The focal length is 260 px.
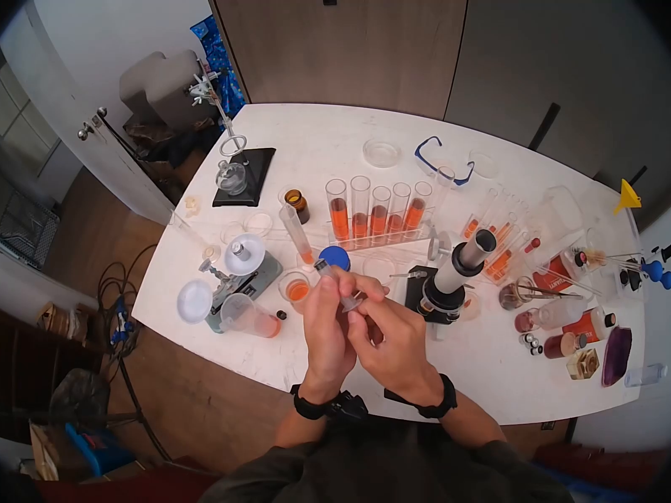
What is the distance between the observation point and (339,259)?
0.40m

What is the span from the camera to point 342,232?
0.47 metres

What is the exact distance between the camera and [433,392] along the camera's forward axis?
0.25 m

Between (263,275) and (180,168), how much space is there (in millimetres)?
1027

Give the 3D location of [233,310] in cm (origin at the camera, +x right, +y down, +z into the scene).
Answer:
(-19.5, 11.3, 45.6)

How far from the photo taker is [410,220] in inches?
18.58

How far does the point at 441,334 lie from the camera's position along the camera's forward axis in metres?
0.42

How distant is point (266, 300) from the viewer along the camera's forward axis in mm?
466

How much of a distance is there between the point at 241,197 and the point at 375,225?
0.34 meters

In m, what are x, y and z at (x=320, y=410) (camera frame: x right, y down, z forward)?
(-0.018, 0.207, 0.288)

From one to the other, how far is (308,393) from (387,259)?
0.31 metres

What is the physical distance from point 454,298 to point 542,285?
0.32 m

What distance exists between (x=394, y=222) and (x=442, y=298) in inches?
8.17

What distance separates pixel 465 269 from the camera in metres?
0.24

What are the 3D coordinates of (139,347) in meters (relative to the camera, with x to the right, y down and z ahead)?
(-1.155, 0.573, 1.113)

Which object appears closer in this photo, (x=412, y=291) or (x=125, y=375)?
(x=412, y=291)

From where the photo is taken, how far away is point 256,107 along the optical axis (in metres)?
0.76

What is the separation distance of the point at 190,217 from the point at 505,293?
758 millimetres

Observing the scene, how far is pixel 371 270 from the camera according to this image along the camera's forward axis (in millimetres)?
492
